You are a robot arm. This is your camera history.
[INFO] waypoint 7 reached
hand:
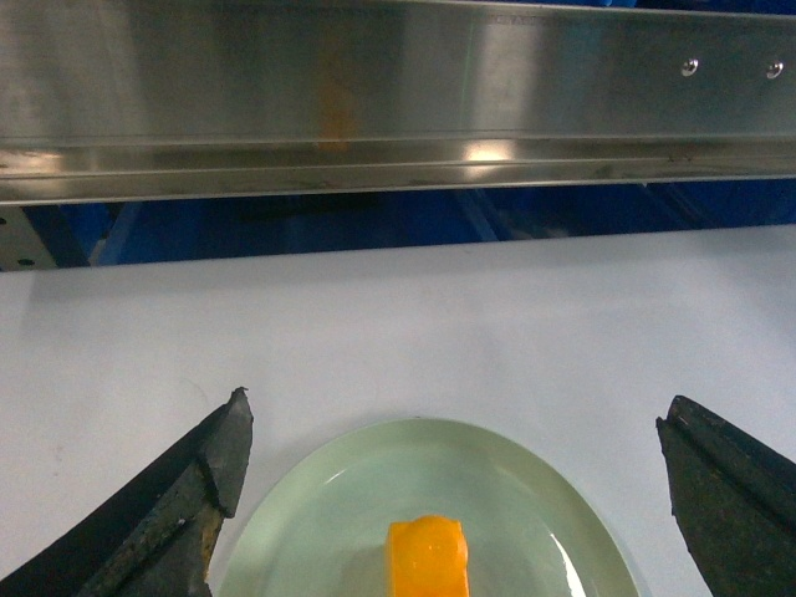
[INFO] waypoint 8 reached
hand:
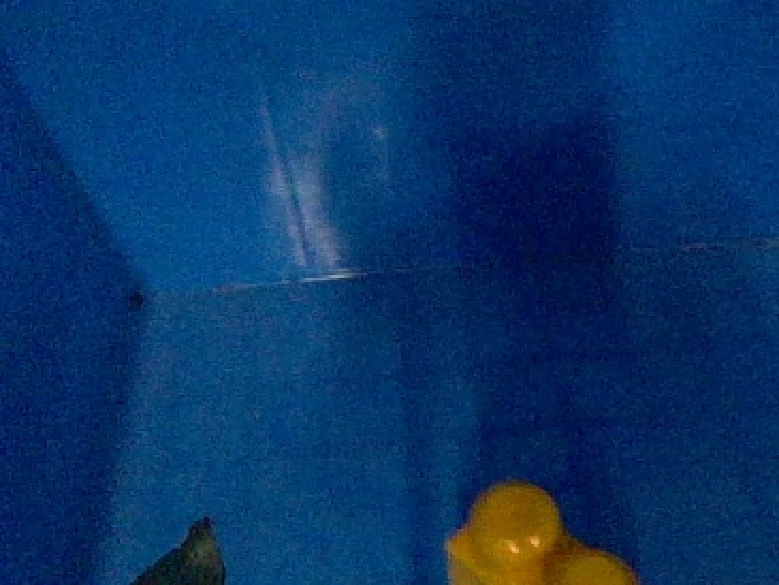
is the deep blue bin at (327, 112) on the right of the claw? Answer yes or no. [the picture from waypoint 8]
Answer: No
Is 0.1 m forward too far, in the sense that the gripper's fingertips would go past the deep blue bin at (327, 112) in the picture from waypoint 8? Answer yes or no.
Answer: No
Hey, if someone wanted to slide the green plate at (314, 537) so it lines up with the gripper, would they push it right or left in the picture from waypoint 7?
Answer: Right
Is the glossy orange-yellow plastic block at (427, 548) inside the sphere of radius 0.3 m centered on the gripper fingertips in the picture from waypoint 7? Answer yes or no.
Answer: Yes
